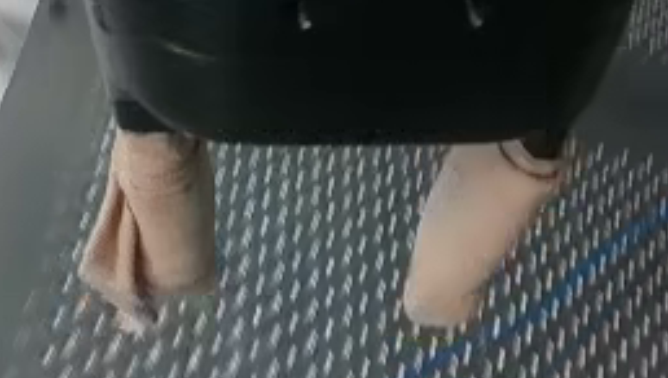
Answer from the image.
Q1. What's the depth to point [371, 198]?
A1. 498 mm

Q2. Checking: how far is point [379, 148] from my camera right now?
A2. 526 mm

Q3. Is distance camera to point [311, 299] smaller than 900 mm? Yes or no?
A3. Yes

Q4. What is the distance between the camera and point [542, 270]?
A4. 499 mm

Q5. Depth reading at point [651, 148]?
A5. 608 mm

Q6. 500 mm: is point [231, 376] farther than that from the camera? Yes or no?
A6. No

